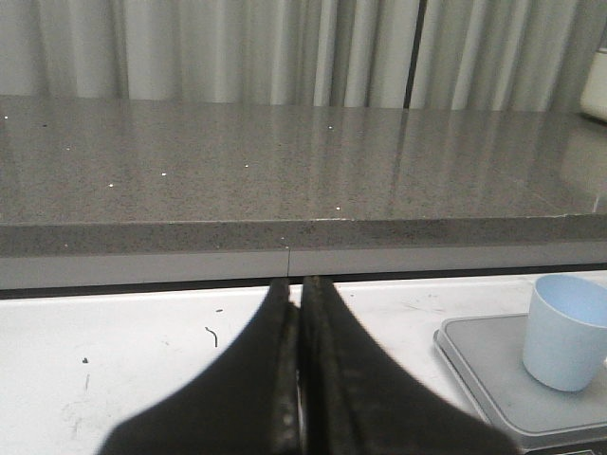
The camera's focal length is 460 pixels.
- Along the viewing direction, how far away is the point at 154,212?
- About 56.1 centimetres
- Estimate the distance between the camera and the point at 247,267.
- About 59.0 centimetres
- Need the closer of the point at 578,261 and the point at 33,342 to the camera.
- The point at 33,342
- The point at 327,299: more than 5 centimetres from the lens or not? (Y/N)
- Y
- What's the depth to the point at 523,198?
- About 68.0 centimetres
- Under 200 centimetres from the camera, the point at 393,30? (Y/N)
- Y
- dist the point at 154,212 to the point at 393,30?
- About 84.2 centimetres
- Report the point-to-point distance between the point at 523,198 and the point at 578,261.
- About 12.0 centimetres
